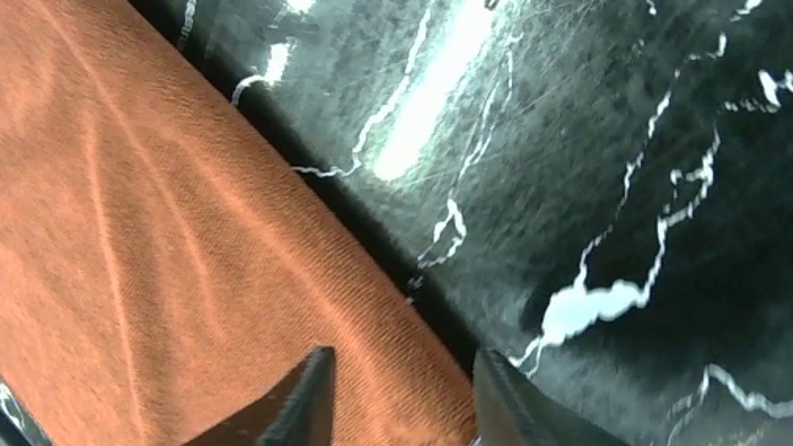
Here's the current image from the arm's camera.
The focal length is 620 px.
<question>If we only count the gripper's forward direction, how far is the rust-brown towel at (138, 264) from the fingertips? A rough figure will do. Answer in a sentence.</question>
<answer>Along the tool axis, the rust-brown towel at (138, 264) sits beyond the tool tip by 0.07 m.</answer>
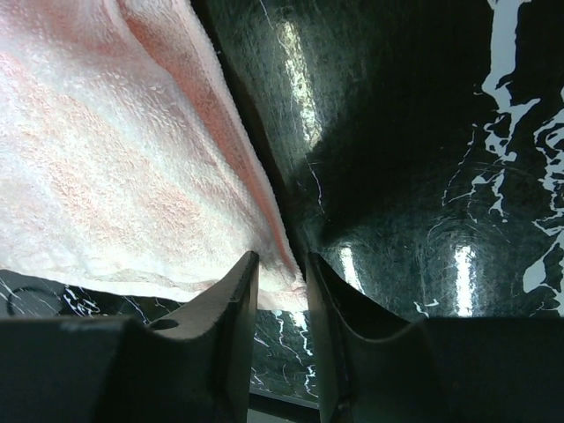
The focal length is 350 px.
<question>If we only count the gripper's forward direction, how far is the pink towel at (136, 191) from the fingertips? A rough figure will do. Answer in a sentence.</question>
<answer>Along the tool axis, the pink towel at (136, 191) sits beyond the tool tip by 0.03 m.</answer>
